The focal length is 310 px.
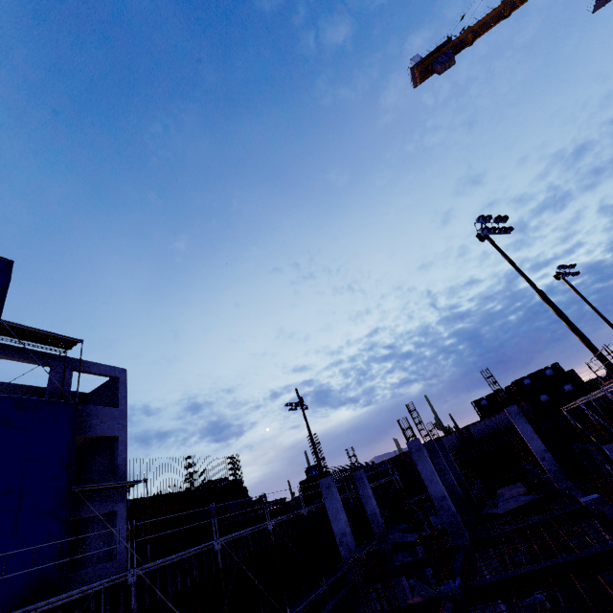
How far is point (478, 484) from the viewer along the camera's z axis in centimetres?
3092

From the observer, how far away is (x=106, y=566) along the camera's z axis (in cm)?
1509

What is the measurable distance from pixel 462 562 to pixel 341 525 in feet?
19.2

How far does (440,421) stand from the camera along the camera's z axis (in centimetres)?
5228

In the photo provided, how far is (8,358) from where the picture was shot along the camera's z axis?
16250 millimetres

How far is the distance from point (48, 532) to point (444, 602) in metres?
15.1

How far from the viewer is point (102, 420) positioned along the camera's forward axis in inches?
730

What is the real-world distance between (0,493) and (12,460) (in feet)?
4.11

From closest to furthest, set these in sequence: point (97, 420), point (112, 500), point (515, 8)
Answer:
point (112, 500) → point (97, 420) → point (515, 8)

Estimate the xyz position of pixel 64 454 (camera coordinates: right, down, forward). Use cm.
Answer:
(-1143, 699, 1448)

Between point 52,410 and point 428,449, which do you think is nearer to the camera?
point 52,410

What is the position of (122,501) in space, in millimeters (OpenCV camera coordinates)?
(-10330, 10920, 17172)

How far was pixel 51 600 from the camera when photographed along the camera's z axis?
8.30m

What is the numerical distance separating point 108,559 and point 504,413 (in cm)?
4260

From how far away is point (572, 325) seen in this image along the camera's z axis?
663 inches

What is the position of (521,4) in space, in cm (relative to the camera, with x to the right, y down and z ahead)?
(3047, -4283, 4344)

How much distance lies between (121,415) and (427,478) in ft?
60.3

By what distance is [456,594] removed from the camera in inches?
325

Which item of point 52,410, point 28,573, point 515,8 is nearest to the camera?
point 28,573

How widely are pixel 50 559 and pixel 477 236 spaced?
28341 millimetres

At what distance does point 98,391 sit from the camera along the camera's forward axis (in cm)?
2230

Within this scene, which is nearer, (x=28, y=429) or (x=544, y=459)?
(x=28, y=429)
